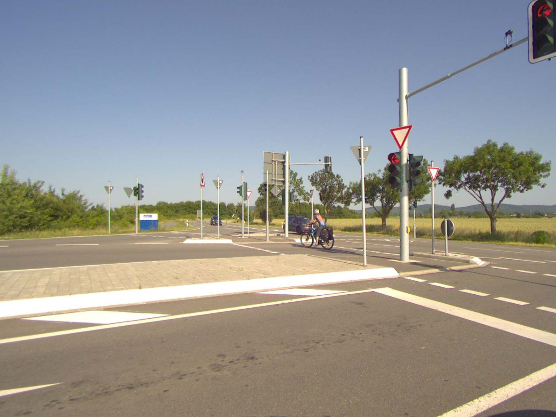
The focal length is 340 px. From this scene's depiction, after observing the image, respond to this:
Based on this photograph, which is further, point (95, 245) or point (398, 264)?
point (95, 245)

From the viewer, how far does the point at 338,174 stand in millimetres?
57931

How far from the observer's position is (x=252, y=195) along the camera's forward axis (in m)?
24.8

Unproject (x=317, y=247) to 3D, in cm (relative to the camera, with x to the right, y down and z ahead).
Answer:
(167, 162, 1462)

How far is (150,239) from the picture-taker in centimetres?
1627

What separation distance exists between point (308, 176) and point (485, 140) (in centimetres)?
2942

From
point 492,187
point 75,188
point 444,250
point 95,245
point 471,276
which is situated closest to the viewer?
point 471,276

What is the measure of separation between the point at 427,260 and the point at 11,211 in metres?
30.7

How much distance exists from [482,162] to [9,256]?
38.3m

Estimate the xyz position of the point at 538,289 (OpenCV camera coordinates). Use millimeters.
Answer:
(5150, 1543, 6759)

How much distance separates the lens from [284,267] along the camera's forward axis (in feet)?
26.3

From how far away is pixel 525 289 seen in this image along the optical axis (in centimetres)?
680

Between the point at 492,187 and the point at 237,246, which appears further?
the point at 492,187

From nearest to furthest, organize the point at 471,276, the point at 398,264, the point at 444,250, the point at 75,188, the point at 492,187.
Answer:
1. the point at 471,276
2. the point at 398,264
3. the point at 444,250
4. the point at 492,187
5. the point at 75,188

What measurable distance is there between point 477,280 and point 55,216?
3914cm

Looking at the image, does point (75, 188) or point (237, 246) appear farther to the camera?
point (75, 188)

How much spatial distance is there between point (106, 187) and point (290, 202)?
174 ft

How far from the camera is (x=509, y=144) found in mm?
31488

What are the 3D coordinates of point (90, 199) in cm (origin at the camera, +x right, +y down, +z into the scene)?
(-2051, -89, 3745)

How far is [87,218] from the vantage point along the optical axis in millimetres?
37981

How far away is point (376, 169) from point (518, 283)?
4150 cm

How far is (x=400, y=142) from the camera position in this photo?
11084 millimetres

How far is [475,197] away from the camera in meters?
34.4
